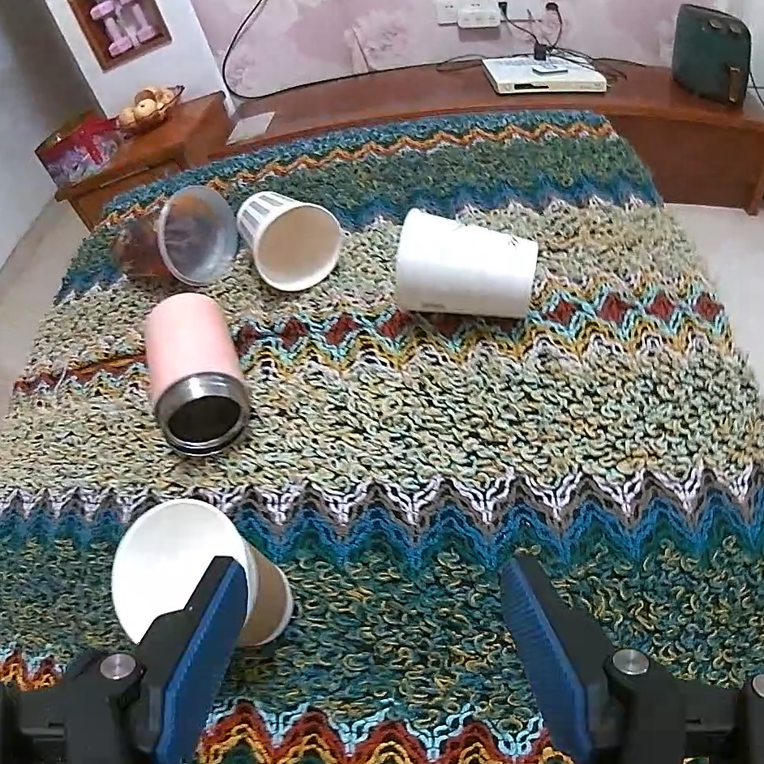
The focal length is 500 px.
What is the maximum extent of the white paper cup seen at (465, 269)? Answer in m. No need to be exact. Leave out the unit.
0.09
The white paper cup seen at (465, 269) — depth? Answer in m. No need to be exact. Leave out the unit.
0.29
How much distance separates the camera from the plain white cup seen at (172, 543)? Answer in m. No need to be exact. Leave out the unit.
0.22
